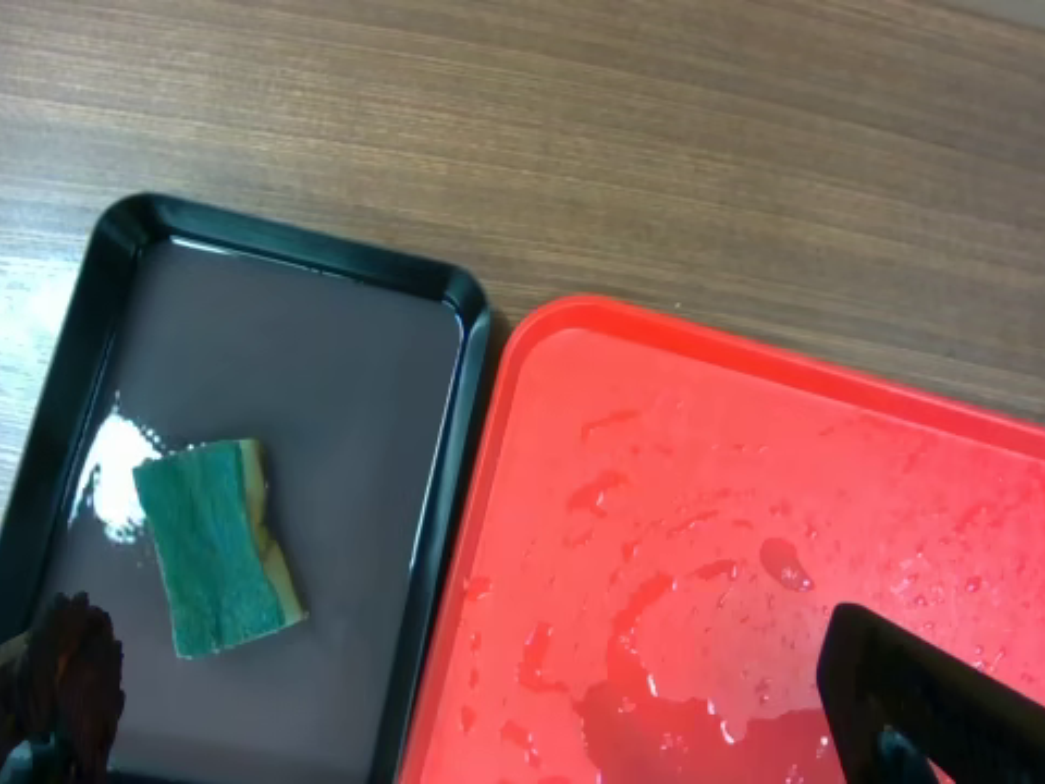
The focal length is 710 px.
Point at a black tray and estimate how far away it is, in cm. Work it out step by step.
Position in the image: (277, 334)
Edges: (23, 459), (444, 561)
Span in pixels = sqrt((444 - 23)^2 + (561 - 459)^2) = 433 px
Physical span ≈ 19.7 cm
Distance from the camera = focal length * physical span / span in pixels = 710 * 19.7 / 433 = 32.3 cm
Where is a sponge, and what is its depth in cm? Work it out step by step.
Position in the image: (234, 599)
Edges: (191, 450), (243, 641)
Span in pixels = sqrt((243 - 191)^2 + (641 - 450)^2) = 198 px
Physical span ≈ 8.8 cm
Distance from the camera = focal length * physical span / span in pixels = 710 * 8.8 / 198 = 31.6 cm
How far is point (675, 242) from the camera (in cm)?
39.8
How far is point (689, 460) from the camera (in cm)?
37.7
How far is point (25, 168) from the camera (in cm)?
35.5
